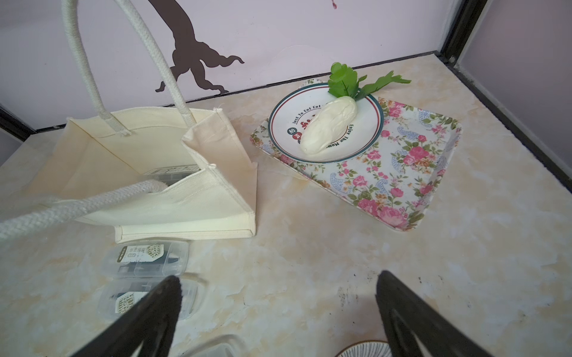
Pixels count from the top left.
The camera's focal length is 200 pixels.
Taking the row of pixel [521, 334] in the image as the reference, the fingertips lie above it.
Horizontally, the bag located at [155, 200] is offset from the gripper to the left.
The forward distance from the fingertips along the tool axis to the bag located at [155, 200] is 4 inches.
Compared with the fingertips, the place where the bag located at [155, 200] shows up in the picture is higher.
